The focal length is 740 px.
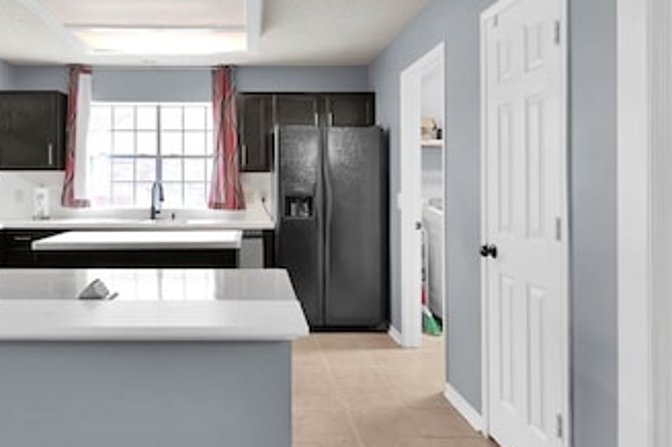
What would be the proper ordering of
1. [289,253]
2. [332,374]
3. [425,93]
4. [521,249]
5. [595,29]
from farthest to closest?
[425,93], [289,253], [332,374], [521,249], [595,29]

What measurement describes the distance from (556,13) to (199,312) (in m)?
1.85

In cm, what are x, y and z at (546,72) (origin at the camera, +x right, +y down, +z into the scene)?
(83, -61, 309)

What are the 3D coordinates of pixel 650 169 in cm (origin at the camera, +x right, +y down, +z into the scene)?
(84, -15, 213)

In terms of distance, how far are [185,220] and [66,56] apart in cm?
182

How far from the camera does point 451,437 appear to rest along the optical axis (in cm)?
390

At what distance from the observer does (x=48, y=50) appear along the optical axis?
579 cm

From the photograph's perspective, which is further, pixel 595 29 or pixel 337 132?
pixel 337 132

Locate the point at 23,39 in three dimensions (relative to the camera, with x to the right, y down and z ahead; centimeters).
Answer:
(-239, -140, 537)

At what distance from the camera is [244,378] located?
6.71ft

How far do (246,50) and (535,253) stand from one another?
3304 mm

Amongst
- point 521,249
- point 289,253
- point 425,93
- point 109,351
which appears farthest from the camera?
point 425,93

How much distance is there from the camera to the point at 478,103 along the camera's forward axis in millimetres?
3940

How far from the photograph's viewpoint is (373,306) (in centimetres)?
634

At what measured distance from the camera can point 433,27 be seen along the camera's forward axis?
4.72 metres

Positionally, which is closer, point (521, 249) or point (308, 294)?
point (521, 249)

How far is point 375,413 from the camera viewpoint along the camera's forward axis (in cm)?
423

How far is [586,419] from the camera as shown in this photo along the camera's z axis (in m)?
2.86

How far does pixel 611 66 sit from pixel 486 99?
1204mm

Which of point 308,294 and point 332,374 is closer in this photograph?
point 332,374

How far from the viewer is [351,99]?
6753mm

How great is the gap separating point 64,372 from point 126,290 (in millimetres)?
789

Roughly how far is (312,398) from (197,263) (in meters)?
1.05
